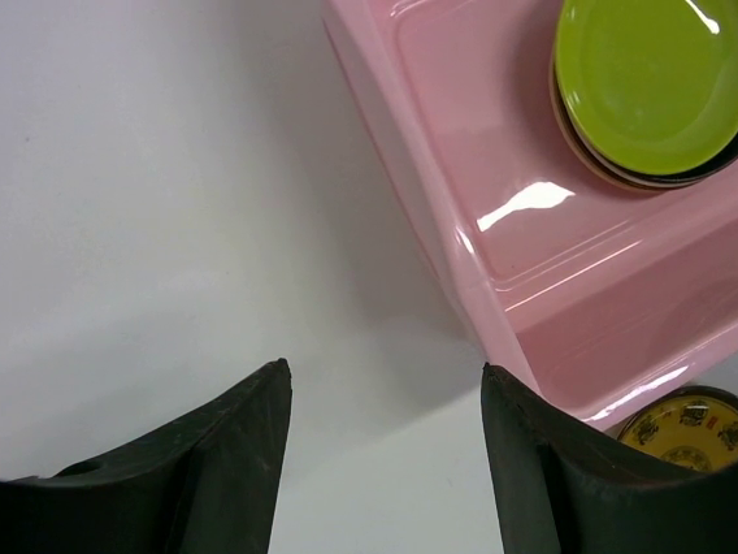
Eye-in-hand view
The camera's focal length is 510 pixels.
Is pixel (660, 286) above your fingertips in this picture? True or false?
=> True.
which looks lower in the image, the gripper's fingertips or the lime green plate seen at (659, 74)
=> The gripper's fingertips are lower in the image.
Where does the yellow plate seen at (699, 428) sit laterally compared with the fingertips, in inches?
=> Around 9 inches right.
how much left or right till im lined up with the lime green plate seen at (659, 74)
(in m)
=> 0.18 meters right to line up with the lime green plate seen at (659, 74).
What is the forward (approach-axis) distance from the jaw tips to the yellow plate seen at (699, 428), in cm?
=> 10 centimeters.
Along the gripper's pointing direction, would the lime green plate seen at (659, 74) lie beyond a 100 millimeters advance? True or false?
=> True.
